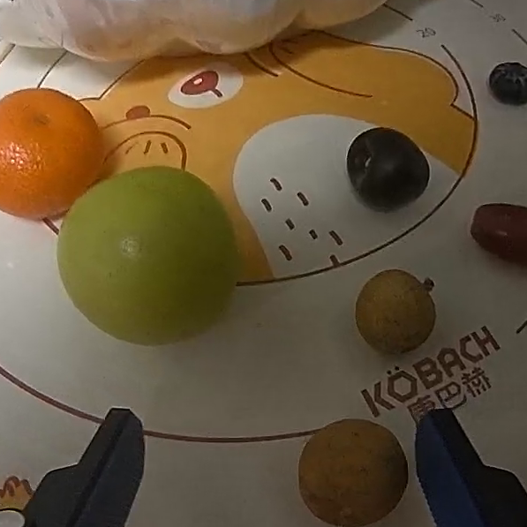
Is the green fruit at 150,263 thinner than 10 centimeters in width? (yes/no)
Yes.
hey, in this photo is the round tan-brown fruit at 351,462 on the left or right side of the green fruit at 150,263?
Right.
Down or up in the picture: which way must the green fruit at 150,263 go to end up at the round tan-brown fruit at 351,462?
Down.
